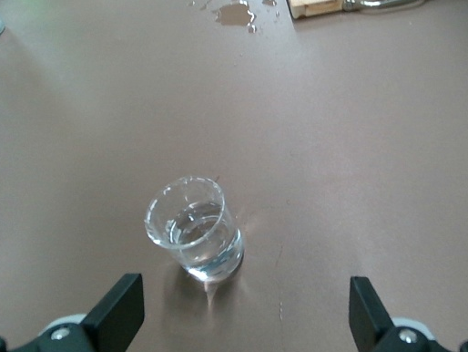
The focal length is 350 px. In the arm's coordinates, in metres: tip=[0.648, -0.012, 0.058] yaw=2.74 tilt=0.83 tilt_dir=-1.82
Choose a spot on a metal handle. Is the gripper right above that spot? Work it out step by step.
Metal handle: at (350, 3)
Spot straight below the gripper: (272, 321)
Gap right in the image ≈ 0.098 m
Gap up in the image ≈ 0.340 m
Image right, in the arm's axes = (cos(yaw), sin(yaw)) = (cos(2.74), sin(2.74)) = (-0.920, 0.391)
Image up, in the arm's axes = (-sin(yaw), cos(yaw)) = (-0.391, -0.920)
Move = gap right · image right + gap up · image up = 0.098 · (-0.920, 0.391) + 0.340 · (-0.391, -0.920) = (-0.223, -0.274) m
New position = tip + move = (0.648, -0.012) + (-0.223, -0.274) = (0.425, -0.286) m
Length of the move = √((-0.223)² + (-0.274)²) = 0.353 m
Lined up (within 0.02 m)? 0.353 ≥ 0.02, so no
